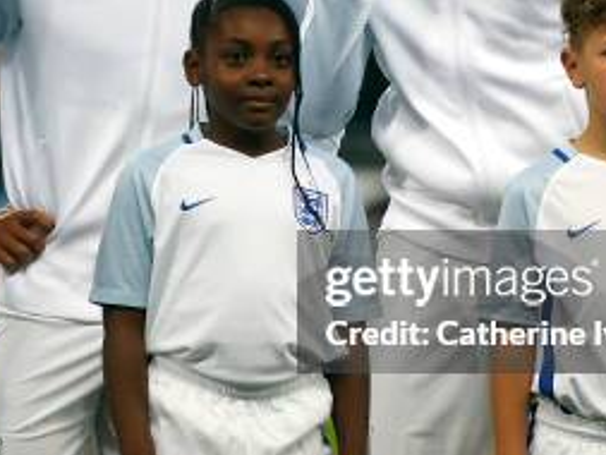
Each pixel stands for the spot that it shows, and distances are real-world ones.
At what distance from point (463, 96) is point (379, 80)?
63.8 feet

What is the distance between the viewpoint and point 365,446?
11376 millimetres

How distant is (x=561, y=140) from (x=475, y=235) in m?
0.31

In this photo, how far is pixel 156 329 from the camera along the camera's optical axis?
1137 centimetres

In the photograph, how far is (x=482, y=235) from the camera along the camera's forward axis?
41.9 feet

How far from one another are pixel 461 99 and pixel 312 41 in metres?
0.61

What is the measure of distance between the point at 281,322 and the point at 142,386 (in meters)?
0.33

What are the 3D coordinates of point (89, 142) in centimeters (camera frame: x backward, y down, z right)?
(-1301, -21, -53)

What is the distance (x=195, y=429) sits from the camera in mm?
11202

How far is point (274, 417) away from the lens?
11292 mm

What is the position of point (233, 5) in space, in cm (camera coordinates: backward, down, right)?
(-1152, -48, -15)

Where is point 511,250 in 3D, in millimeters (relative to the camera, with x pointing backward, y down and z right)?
(-11550, 50, 455)

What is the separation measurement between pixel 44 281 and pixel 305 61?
1.02 meters

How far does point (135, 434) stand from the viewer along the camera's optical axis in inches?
440

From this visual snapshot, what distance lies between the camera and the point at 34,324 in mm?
12892

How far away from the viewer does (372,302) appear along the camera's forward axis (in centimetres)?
1165

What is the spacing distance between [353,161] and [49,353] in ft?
69.0

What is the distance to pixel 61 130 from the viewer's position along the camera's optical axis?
1307cm
